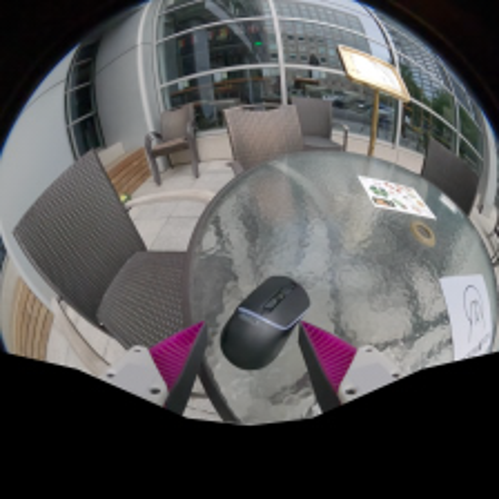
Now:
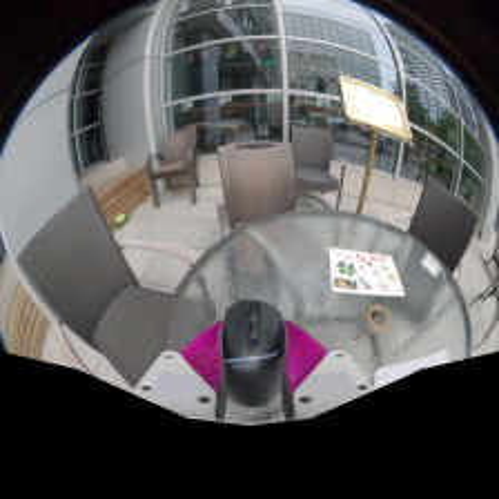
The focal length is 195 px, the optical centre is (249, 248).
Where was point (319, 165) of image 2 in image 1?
[321, 134]
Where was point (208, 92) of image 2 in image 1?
[202, 71]
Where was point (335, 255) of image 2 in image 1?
[365, 181]
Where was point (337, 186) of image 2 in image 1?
[341, 150]
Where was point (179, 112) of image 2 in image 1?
[174, 93]
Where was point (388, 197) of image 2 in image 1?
hidden
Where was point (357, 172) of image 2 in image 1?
[358, 141]
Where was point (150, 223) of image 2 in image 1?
[152, 201]
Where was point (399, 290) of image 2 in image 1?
[430, 214]
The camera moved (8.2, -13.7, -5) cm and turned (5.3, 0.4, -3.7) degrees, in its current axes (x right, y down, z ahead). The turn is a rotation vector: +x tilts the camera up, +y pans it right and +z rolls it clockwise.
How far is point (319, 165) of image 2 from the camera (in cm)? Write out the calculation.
Same point in image 1: (321, 134)
Lens distortion: too large to triangulate
Depth: about 212.1 cm
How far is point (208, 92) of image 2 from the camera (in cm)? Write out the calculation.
Same point in image 1: (202, 71)
Lens distortion: too large to triangulate
Depth: about 211.0 cm
